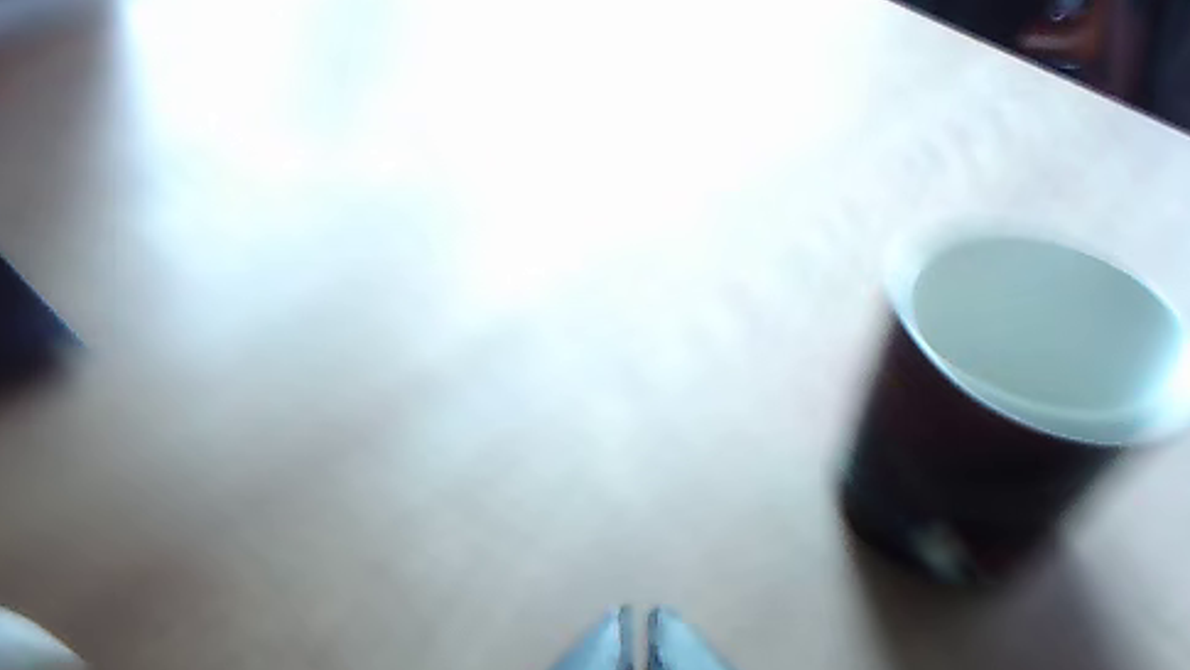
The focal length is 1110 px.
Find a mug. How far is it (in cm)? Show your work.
Position in the image: (1034, 361)
Endpoints: (998, 571), (1067, 245)
Apparent size = √((1067 - 998)² + (571 - 245)²) = 333 px
True size ≈ 9.7 cm
Distance = focal length × true size / apparent size = 1110 × 9.7 / 333 = 32.3 cm
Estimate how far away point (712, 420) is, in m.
0.367
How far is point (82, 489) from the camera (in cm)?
31.7
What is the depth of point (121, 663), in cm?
28.2
